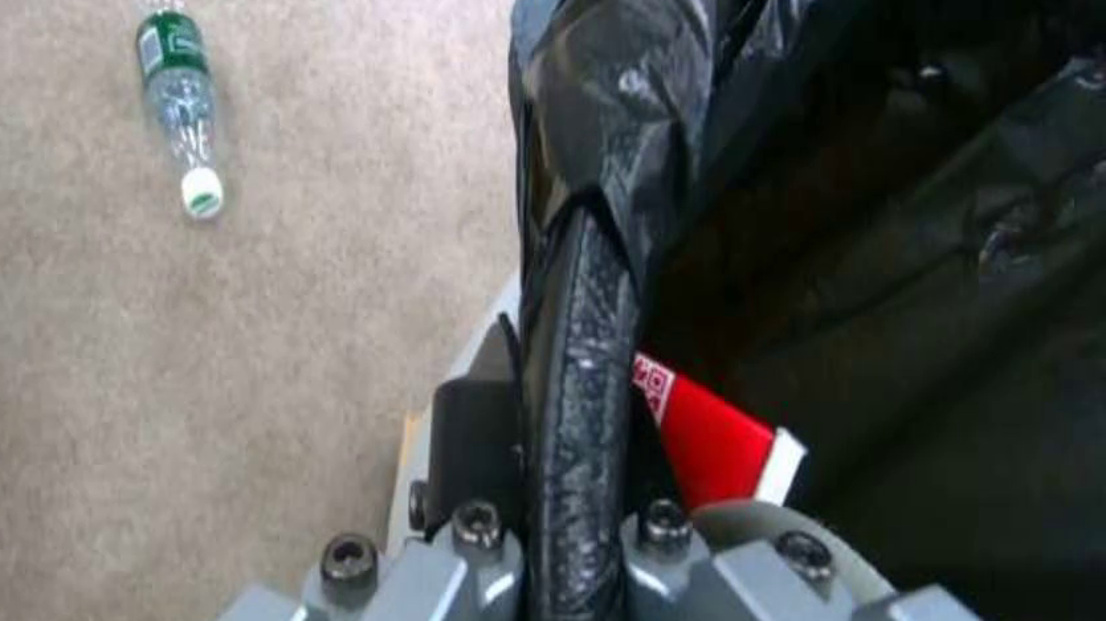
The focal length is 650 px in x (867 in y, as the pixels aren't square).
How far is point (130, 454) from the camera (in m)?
0.476
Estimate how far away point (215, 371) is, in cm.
52.8
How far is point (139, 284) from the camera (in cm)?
53.5
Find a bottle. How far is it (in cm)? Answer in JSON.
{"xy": [176, 82], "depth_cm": 57.5}
